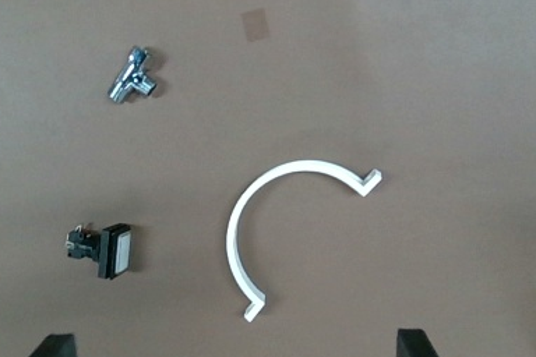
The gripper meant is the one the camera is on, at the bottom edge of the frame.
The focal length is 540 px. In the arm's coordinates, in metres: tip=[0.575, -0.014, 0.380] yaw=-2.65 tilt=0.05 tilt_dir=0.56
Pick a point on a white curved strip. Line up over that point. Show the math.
White curved strip: pixel (363, 187)
Spot straight below the gripper: (284, 166)
Gap right in the image ≈ 0.077 m
Gap up in the image ≈ -0.021 m
Image right, in the arm's axes = (cos(yaw), sin(yaw)) = (cos(-2.65), sin(-2.65)) = (-0.882, -0.472)
Image up, in the arm's axes = (-sin(yaw), cos(yaw)) = (0.472, -0.882)
Move = gap right * image right + gap up * image up = 0.077 * (-0.882, -0.472) + (-0.021) * (0.472, -0.882) = (-0.078, -0.018) m
Goal = tip + move = (0.575, -0.014) + (-0.078, -0.018) = (0.497, -0.032) m
Length of the move = sqrt((-0.078)^2 + (-0.018)^2) = 0.080 m
Lined up already (within 0.02 m)? 0.080 >= 0.02, so no
